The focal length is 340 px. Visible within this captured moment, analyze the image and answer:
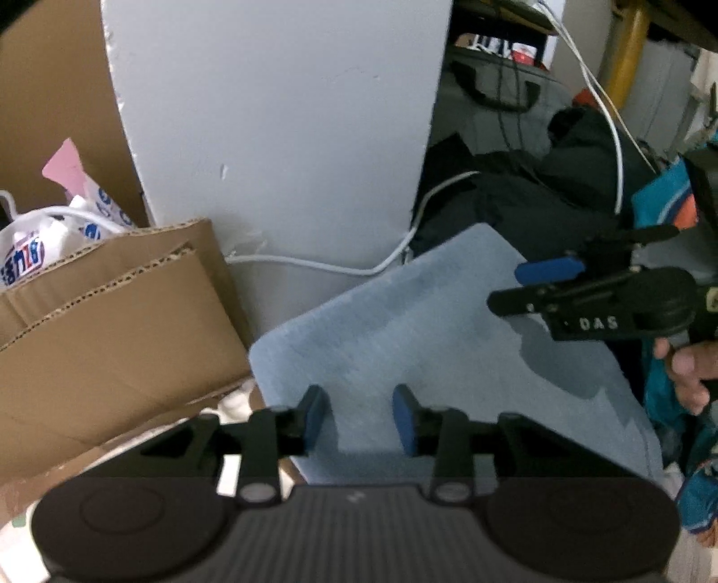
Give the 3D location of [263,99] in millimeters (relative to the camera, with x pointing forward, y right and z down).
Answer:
(168, -60, -129)

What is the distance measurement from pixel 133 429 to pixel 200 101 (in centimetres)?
32.1

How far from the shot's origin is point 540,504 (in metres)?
0.05

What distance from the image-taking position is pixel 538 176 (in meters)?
0.43

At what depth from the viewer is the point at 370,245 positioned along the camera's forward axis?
34.9 centimetres

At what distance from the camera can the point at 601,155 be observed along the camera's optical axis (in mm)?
345

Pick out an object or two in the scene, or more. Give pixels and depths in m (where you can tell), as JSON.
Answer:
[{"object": "folded blue cloth", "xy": [426, 341]}, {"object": "pale wall panel", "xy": [287, 135], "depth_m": 0.199}]

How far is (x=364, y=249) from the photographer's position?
0.34 m

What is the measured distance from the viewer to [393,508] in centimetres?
5.4

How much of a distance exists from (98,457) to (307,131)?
378 millimetres

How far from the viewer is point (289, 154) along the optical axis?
0.21 metres

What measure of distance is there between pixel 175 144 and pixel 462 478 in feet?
0.68

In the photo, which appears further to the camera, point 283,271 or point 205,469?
point 283,271

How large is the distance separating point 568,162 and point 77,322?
1.919 ft

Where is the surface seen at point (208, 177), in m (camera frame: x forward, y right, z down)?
(0.184, -0.098, -0.083)

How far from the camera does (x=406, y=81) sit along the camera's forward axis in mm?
220

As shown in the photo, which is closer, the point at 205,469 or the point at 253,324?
the point at 205,469

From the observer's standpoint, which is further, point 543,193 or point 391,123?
point 543,193
